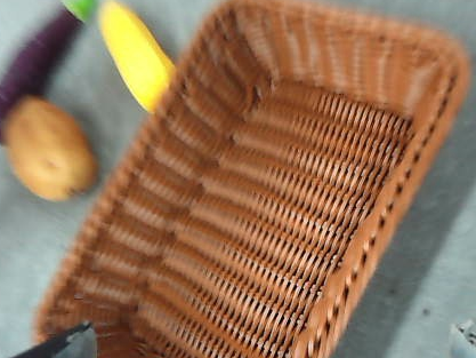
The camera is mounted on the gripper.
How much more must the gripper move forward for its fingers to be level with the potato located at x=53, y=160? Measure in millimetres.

284

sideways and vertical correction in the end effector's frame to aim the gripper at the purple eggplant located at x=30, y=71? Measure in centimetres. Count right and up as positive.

-22.8, 4.4

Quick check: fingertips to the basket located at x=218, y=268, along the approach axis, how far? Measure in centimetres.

21.4

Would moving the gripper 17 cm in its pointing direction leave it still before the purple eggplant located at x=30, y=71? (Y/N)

Y

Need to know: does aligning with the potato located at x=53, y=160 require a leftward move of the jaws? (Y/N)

Y

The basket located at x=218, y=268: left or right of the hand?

left

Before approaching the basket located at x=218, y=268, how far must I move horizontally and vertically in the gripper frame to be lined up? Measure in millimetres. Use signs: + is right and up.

-45, -78

